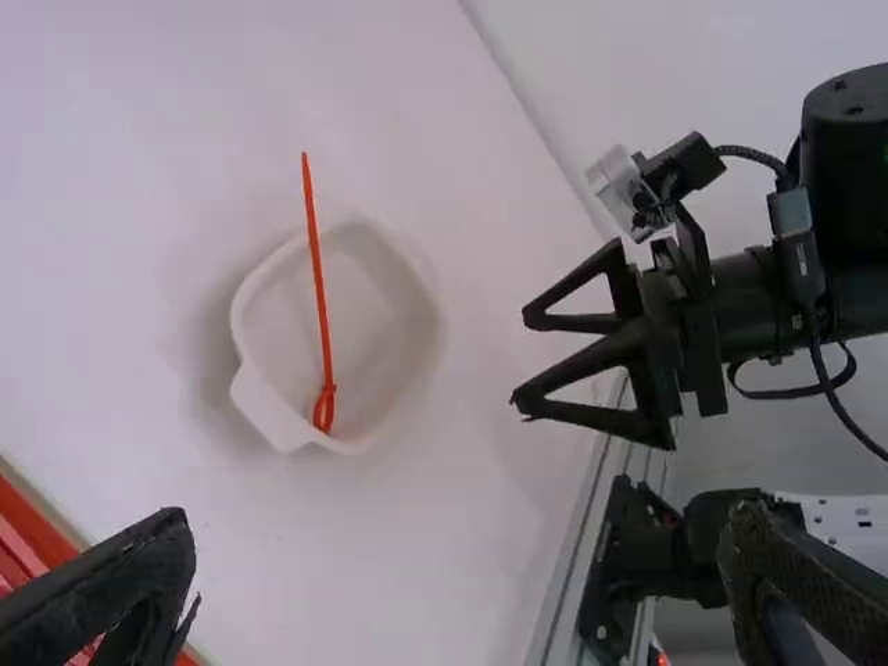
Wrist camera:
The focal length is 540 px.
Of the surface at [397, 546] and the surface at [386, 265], the surface at [386, 265] is higher.
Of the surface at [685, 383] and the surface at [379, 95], the surface at [685, 383] is higher.
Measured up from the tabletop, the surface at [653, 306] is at 24.8 centimetres.
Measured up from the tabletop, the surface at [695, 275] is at 26.7 centimetres.
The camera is 33.2 centimetres above the tabletop.
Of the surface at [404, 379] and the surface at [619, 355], the surface at [404, 379] is lower.
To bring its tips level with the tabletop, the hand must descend 26.4 centimetres.
